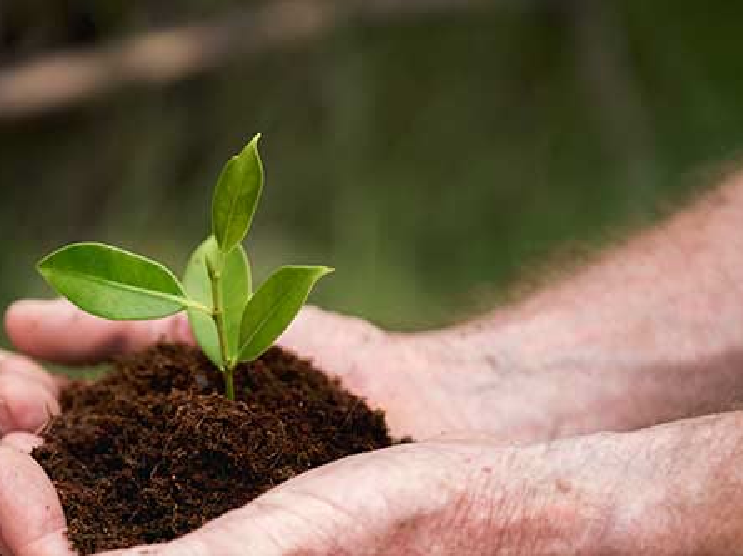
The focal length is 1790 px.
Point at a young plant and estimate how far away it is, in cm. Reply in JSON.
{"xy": [204, 278], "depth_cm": 65.1}
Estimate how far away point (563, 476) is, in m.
0.605
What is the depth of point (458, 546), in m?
0.605
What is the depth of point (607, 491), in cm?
59.9
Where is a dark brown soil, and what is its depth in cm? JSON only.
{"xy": [190, 440], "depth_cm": 60.6}
